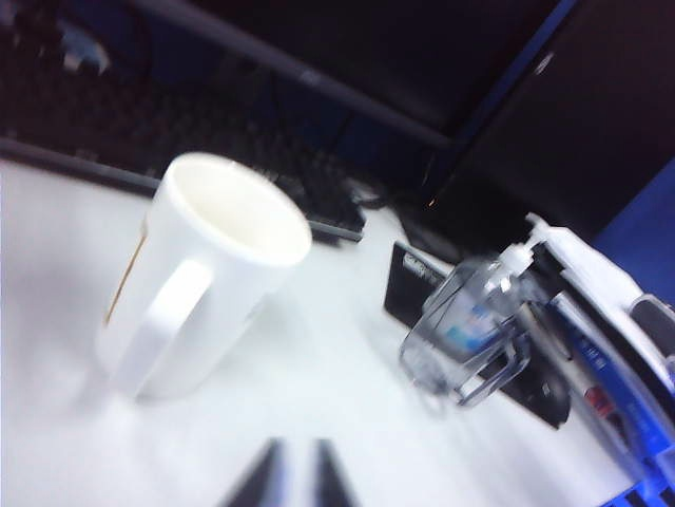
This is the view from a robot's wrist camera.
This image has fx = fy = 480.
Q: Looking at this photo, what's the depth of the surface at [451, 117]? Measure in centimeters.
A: Depth: 70 centimeters.
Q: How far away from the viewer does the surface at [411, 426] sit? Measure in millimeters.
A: Maybe 402 millimeters.
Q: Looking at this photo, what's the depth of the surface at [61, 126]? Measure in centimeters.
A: The camera is 37 centimeters from the surface at [61, 126].
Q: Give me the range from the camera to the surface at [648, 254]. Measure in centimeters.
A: It's about 87 centimeters away.
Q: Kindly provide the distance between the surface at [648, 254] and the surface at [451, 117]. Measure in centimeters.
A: Best guess: 47 centimeters.
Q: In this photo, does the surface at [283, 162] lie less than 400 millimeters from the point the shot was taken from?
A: No.
